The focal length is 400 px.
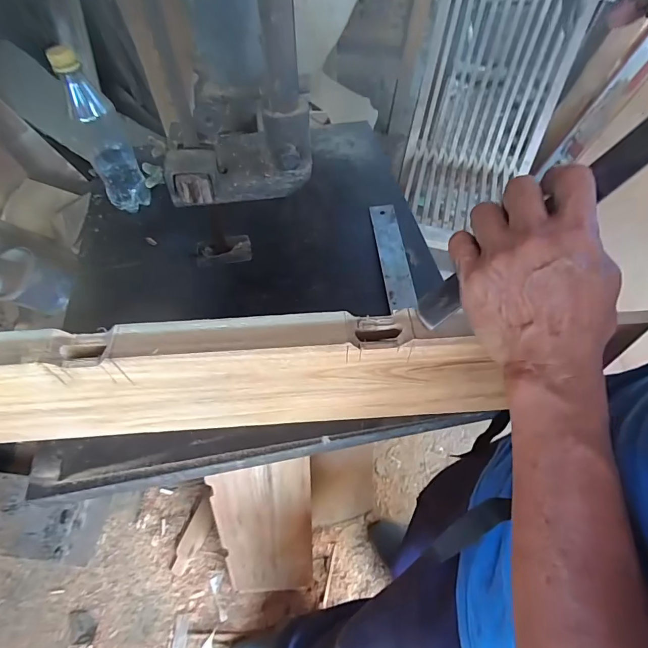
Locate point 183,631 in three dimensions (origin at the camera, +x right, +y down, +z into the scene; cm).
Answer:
(-35.6, 78.1, 102.3)

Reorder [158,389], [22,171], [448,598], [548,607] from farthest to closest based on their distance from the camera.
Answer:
[22,171], [448,598], [158,389], [548,607]

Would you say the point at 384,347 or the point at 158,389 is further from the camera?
the point at 158,389

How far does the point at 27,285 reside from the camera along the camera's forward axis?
1512 millimetres

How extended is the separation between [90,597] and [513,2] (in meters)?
1.928

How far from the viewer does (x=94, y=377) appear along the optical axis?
0.322 m

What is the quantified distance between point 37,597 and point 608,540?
1.390 m

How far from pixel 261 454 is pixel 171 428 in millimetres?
97

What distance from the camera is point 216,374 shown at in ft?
1.079

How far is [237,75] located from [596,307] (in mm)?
901

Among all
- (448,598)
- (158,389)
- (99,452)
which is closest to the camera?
(158,389)

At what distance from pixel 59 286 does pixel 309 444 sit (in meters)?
1.554

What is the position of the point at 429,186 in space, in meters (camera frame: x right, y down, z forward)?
(0.368, -0.479, 1.408)

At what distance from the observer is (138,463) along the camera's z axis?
0.404m

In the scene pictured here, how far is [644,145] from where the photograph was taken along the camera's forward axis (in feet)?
0.784

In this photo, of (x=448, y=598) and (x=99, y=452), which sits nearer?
(x=99, y=452)

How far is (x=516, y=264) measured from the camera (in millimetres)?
240

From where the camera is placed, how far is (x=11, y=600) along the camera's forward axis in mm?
1064

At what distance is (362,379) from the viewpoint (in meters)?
0.352

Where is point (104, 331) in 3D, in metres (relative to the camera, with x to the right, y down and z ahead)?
(-0.177, 0.006, 0.326)

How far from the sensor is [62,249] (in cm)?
160.2

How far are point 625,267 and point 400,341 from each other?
1.031m

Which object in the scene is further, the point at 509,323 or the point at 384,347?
the point at 384,347
